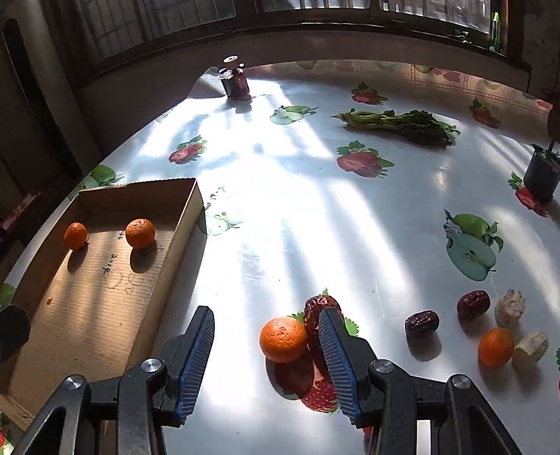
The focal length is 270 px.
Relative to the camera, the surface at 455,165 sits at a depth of 32 centimeters.
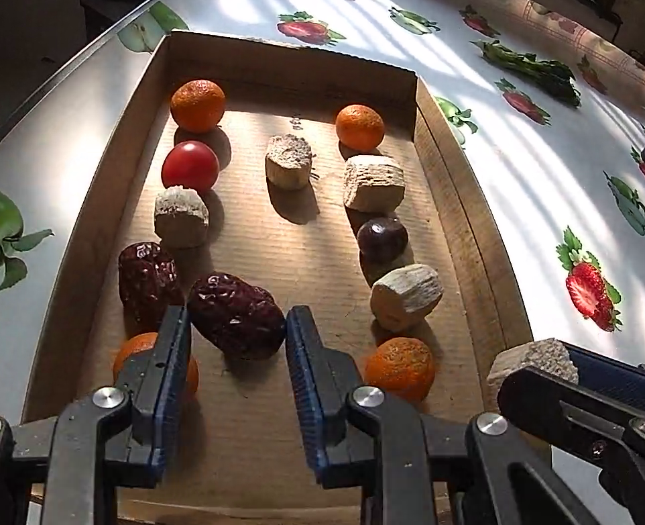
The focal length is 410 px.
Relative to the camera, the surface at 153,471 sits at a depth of 7 centimeters.
